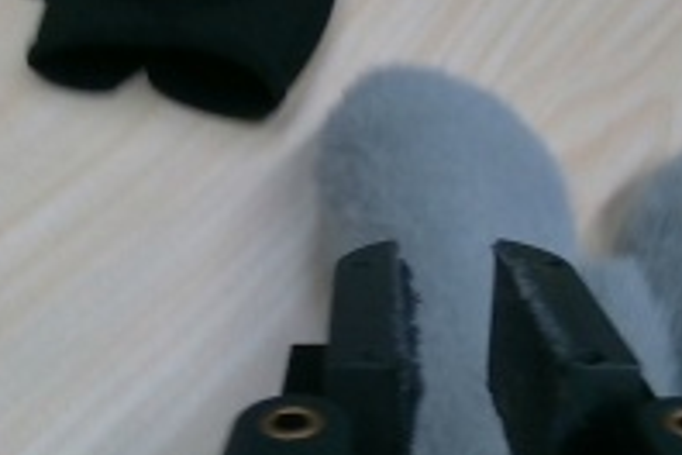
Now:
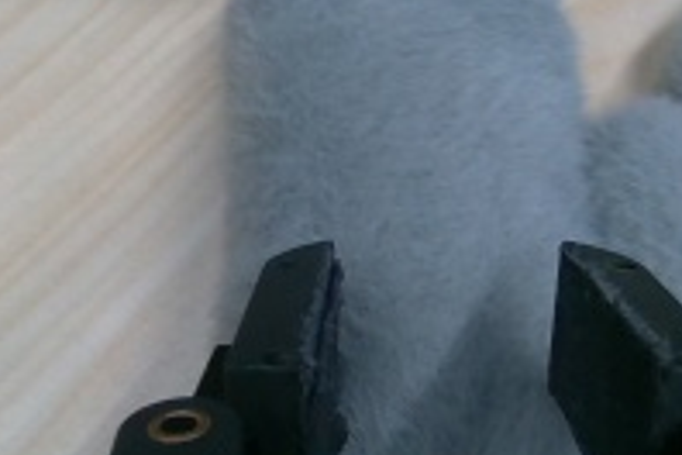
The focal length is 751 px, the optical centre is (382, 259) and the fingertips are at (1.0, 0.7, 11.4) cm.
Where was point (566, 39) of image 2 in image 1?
[551, 185]
